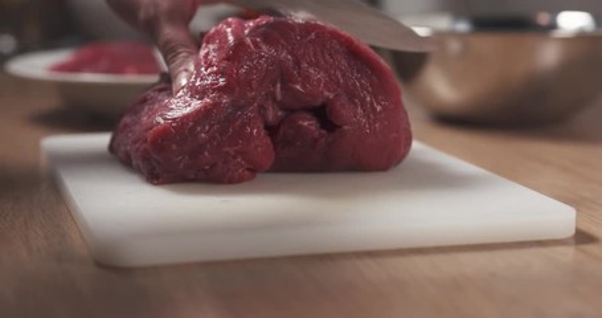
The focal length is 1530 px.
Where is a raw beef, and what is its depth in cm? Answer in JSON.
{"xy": [269, 109], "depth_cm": 104.5}
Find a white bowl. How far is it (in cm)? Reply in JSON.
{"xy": [81, 82], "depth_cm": 133.0}
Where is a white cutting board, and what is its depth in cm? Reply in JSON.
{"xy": [293, 210], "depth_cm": 97.0}
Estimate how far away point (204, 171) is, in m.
1.026
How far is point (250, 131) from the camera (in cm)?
103.0
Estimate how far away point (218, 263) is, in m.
0.906
